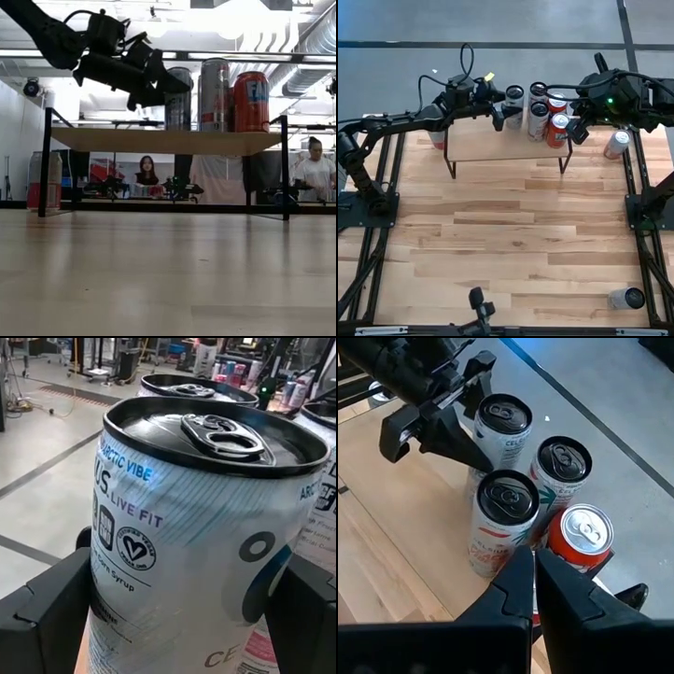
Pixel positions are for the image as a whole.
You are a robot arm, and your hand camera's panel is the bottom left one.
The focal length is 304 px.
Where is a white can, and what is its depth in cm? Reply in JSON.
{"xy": [196, 543], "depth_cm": 6.7}
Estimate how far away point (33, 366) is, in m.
5.175
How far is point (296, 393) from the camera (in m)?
1.578
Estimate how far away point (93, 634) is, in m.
0.097
